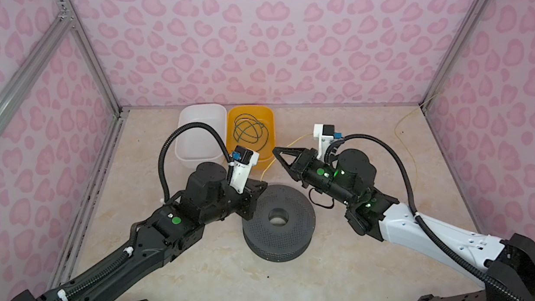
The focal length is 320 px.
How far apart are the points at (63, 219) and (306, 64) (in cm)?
90.7
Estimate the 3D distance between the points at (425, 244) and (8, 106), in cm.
85.8
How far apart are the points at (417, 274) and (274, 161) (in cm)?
49.5
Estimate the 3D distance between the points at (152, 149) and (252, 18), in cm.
55.1
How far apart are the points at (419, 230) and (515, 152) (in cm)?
54.7
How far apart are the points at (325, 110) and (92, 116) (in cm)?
84.2
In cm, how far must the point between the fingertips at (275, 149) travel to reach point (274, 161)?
3.0
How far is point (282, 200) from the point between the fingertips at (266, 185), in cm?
17.3
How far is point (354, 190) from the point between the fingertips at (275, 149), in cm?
21.4
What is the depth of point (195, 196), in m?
0.572
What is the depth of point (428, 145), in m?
1.131
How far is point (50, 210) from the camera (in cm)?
89.4
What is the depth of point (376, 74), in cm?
116.3
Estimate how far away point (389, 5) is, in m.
0.968
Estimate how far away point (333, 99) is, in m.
1.257
